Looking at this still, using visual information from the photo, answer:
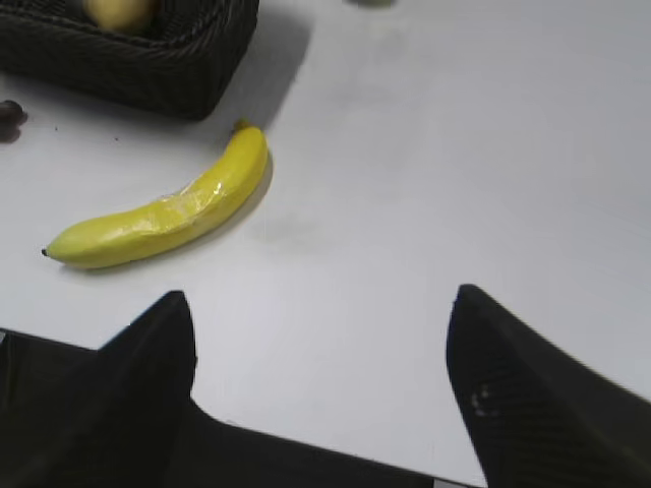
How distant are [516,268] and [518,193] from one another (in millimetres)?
65

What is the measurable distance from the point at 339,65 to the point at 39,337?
32.8 centimetres

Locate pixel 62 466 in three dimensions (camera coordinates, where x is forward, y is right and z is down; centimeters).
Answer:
(6.5, -3.4, 3.1)

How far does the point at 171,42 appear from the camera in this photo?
339 mm

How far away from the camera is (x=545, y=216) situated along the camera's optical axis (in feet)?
1.24

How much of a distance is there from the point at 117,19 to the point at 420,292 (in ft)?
1.12

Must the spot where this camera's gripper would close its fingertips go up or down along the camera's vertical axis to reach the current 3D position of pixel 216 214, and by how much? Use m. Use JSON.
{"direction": "up", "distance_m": 0.034}

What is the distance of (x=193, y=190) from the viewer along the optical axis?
36.5cm

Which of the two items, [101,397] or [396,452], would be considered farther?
[396,452]

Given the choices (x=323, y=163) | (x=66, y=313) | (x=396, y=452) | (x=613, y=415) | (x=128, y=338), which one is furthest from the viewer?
(x=323, y=163)

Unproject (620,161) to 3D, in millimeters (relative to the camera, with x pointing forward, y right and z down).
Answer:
(401, 233, -51)

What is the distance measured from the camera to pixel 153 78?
1.212ft

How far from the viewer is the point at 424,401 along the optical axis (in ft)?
1.03

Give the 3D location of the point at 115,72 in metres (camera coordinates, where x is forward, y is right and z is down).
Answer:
(0.377, -0.159, -0.115)

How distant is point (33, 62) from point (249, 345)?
0.30 metres

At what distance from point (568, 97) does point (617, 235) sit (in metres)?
0.14

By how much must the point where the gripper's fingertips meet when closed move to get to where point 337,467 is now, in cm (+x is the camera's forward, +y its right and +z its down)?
(17.8, 0.7, 11.8)

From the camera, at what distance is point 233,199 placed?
37.0 cm

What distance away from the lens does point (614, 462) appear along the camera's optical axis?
0.185ft

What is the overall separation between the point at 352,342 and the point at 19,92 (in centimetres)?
37.8

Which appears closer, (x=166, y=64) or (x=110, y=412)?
(x=110, y=412)

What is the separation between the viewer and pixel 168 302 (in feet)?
0.36

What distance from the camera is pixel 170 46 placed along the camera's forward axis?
1.110 ft

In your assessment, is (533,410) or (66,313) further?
(66,313)

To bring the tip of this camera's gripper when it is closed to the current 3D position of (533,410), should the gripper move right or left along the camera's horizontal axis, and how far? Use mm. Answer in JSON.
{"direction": "right", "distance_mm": 32}

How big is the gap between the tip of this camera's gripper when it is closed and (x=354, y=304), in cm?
22.8

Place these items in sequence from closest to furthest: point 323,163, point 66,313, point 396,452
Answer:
point 396,452
point 66,313
point 323,163
